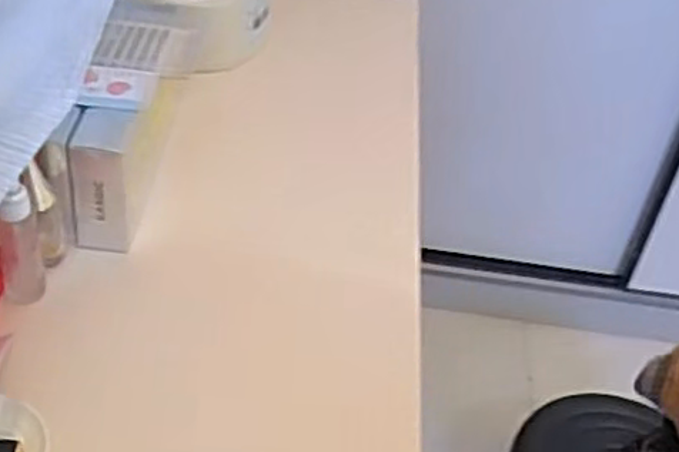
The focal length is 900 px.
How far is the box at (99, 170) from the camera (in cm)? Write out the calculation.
Edge pixels: (103, 106), (105, 251)
Physical span ~ 13.6 cm
Span in the image = sqrt((105 - 103)**2 + (251 - 106)**2) = 145 px
Depth = focal length * physical span / span in the image = 900 * 13.6 / 145 = 84.4 cm
